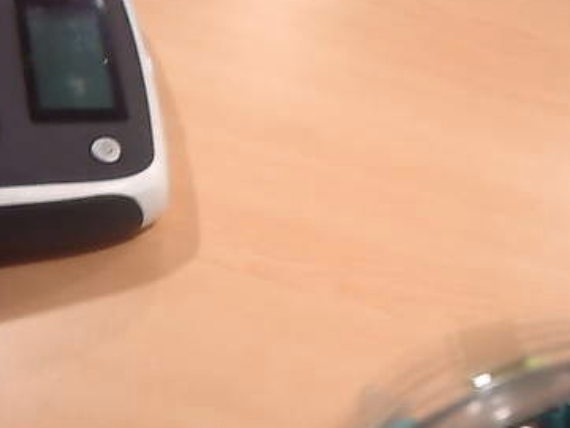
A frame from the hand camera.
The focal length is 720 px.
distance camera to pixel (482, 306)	36.6 centimeters
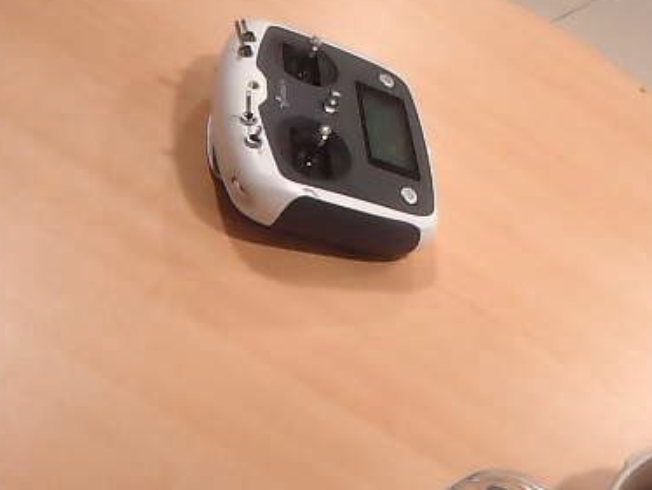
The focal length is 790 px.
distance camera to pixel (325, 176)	50.7 centimeters
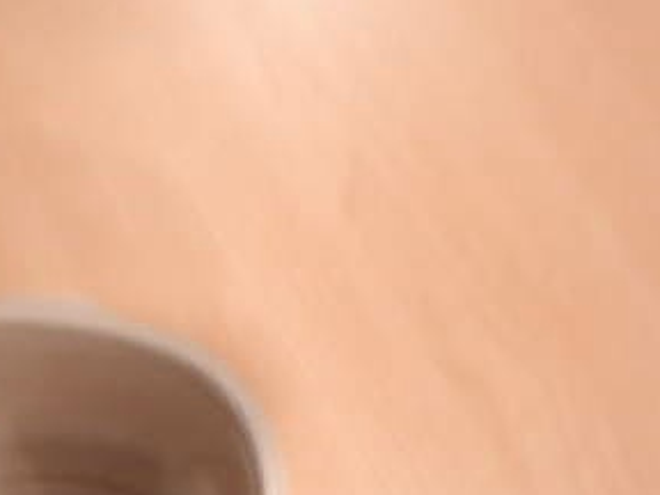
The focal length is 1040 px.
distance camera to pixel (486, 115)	29.6 centimeters
